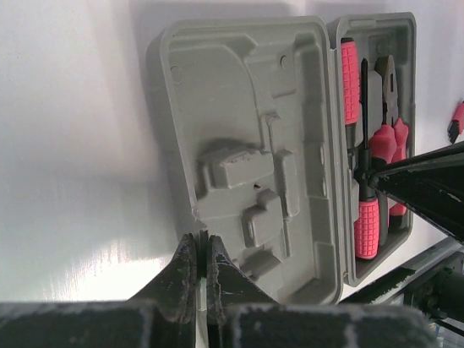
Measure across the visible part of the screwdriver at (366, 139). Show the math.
Actual span: about 16.0 cm
Edges: (366, 59), (366, 258)
Span in the image = 258 - 59 = 199 px
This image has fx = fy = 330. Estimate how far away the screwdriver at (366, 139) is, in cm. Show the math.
Distance from the camera = focal length * actual span / span in the image = 330 * 16.0 / 199 = 26.5 cm
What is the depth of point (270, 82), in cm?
19.6
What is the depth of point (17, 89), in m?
0.124
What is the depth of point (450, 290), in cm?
43.1
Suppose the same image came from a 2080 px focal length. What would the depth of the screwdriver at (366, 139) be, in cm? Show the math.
Distance from the camera = focal length * actual span / span in the image = 2080 * 16.0 / 199 = 167.2 cm
